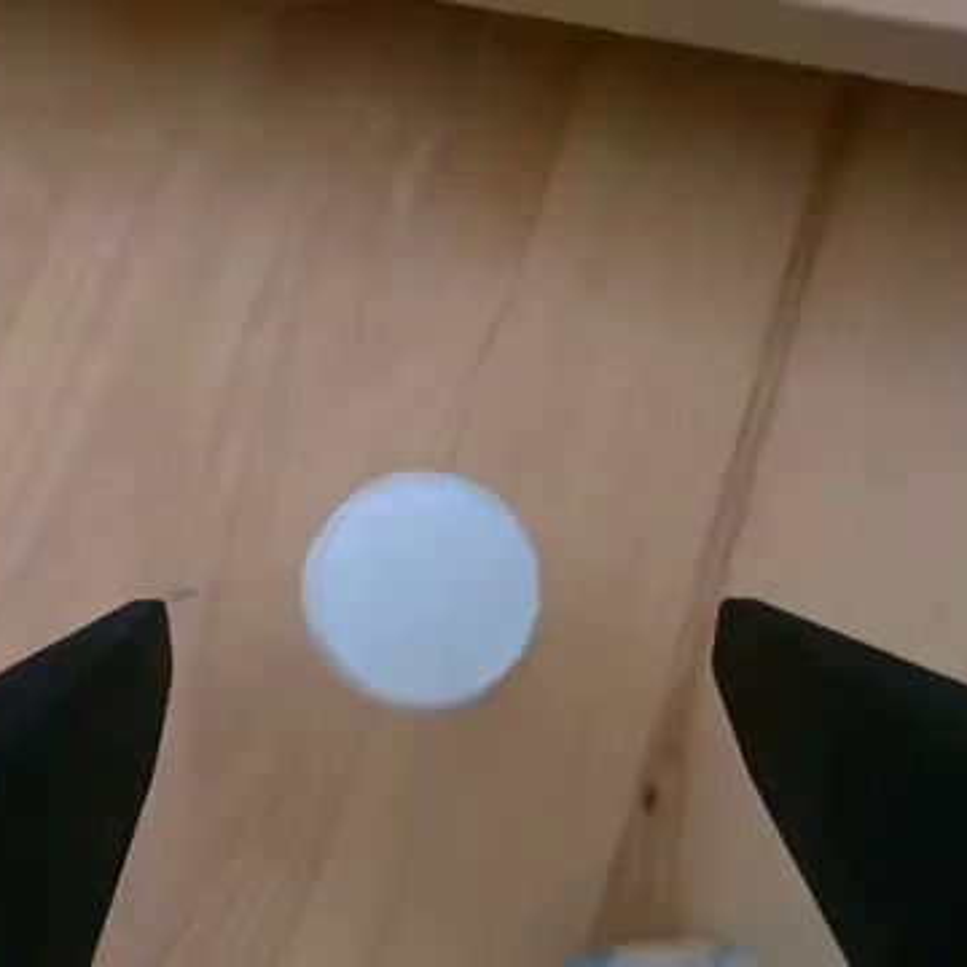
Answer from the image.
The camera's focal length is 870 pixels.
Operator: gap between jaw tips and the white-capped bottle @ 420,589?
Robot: 1.2 centimeters
